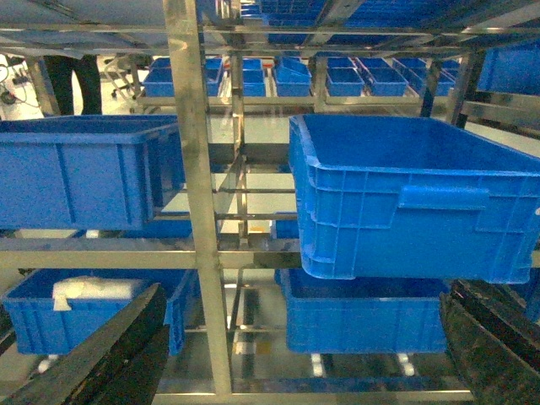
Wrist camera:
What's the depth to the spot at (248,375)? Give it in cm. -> Depth: 108.8 centimeters.
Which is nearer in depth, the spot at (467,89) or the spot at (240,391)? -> Looks like the spot at (240,391).
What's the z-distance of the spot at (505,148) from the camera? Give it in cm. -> Its depth is about 52.0 centimeters.
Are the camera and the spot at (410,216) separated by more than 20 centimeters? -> Yes
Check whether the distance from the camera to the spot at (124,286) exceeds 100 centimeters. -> No
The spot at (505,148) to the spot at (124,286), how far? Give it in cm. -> Around 83.5 centimeters.
